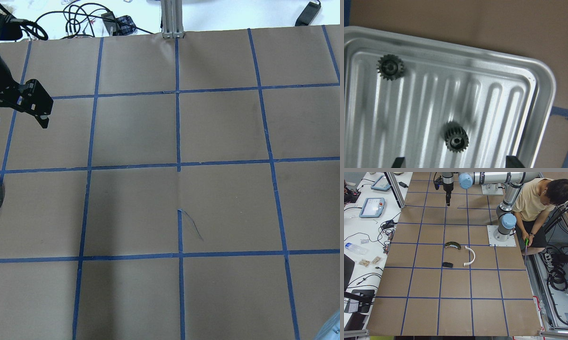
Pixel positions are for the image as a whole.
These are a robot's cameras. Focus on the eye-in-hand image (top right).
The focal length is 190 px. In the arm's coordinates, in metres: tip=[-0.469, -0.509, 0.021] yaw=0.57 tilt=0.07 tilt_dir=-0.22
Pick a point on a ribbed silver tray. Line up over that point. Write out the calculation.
Ribbed silver tray: pixel (440, 45)
Spot straight below the gripper: (452, 151)
Offset right in the image ~ -0.009 m
Offset up in the image ~ 0.099 m
Image right, in the arm's axes = (cos(yaw), sin(yaw)) = (cos(0.57), sin(0.57)) = (0.842, 0.540)
Image up, in the arm's axes = (-sin(yaw), cos(yaw)) = (-0.540, 0.842)
Move = offset right * image right + offset up * image up = -0.009 * (0.842, 0.540) + 0.099 * (-0.540, 0.842) = (-0.061, 0.078) m
New position = tip + move = (-0.469, -0.509) + (-0.061, 0.078) = (-0.530, -0.431) m
Distance to move = sqrt((-0.061)**2 + 0.078**2) = 0.099 m
Lined up to begin with (within 0.02 m)? 0.099 >= 0.02, so no
